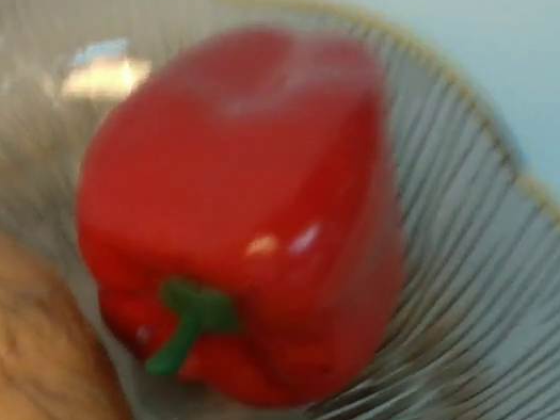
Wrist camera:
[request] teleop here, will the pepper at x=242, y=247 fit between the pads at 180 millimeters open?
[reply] Yes
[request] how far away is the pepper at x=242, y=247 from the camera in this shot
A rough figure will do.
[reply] 206 millimeters
